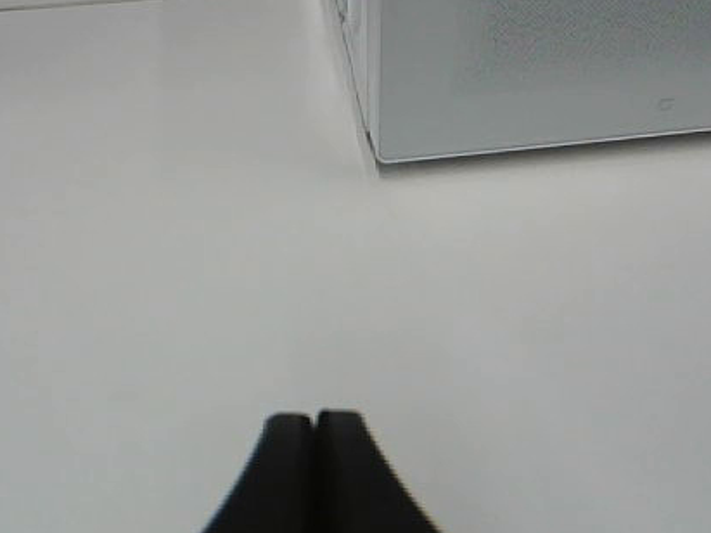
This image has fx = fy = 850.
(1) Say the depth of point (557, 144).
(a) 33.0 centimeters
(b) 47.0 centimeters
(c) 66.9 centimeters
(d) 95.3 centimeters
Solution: b
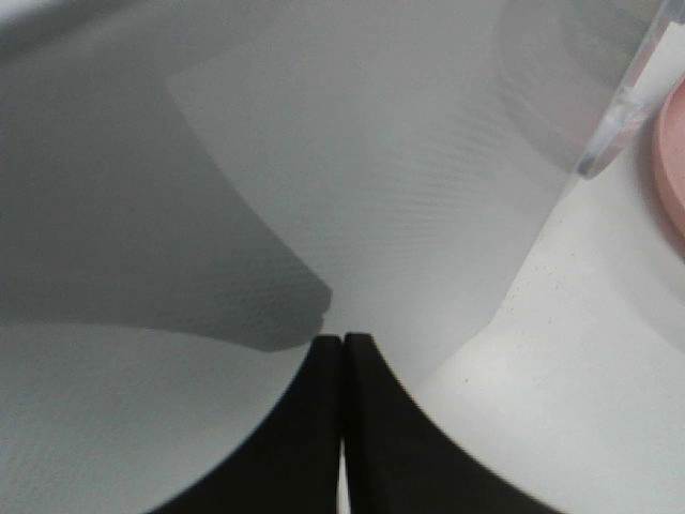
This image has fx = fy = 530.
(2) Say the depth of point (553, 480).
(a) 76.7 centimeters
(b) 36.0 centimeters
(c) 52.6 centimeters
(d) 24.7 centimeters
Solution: d
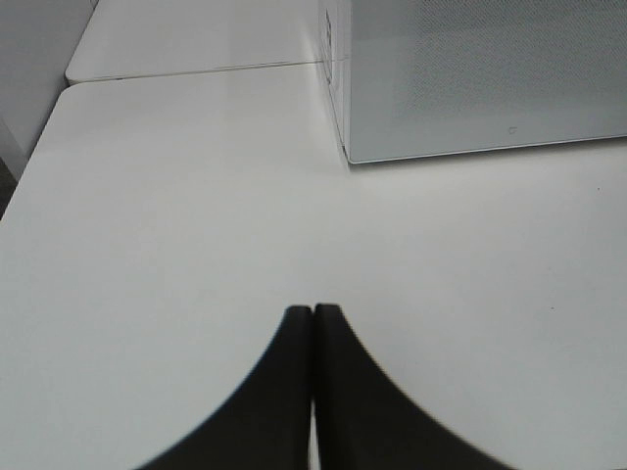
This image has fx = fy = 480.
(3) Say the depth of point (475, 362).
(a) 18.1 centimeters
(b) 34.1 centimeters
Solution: b
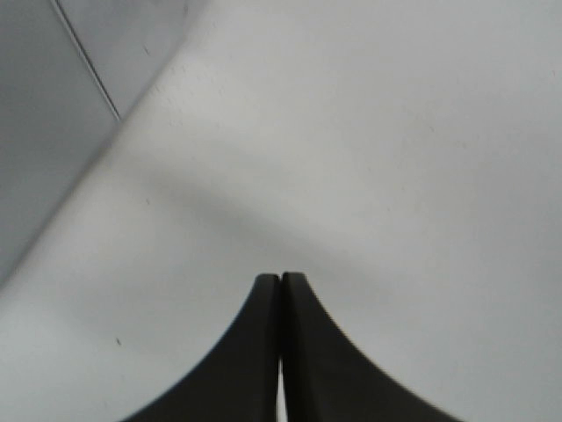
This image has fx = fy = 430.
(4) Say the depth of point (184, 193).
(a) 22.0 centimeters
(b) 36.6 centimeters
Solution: a
